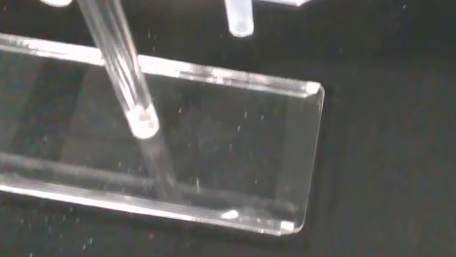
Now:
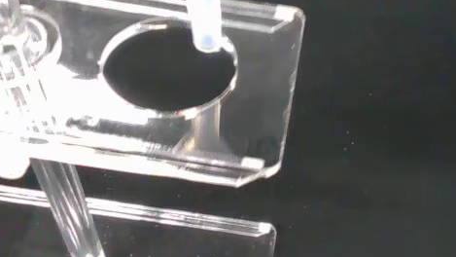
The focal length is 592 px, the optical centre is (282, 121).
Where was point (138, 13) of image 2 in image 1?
out of view
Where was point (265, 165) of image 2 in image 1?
out of view
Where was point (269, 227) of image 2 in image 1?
[317, 87]
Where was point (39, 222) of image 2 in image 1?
[92, 79]
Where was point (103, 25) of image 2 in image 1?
out of view
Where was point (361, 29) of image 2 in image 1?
out of view
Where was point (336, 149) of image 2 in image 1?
[388, 11]
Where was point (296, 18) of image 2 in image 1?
out of view
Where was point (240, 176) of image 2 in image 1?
out of view
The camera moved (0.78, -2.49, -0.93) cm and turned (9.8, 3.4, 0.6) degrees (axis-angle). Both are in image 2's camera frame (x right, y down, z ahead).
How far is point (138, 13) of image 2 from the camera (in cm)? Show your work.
Same point in image 1: out of view, so can't triangulate
Depth ≈ 21.1 cm
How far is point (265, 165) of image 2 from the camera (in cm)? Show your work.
Same point in image 1: out of view, so can't triangulate
Depth ≈ 18.2 cm
